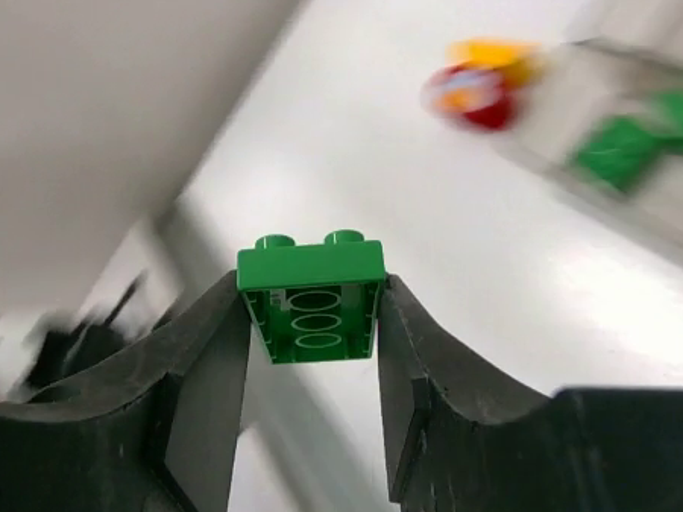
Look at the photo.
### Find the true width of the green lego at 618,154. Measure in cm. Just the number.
4.0

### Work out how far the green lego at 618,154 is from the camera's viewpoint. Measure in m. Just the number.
0.351

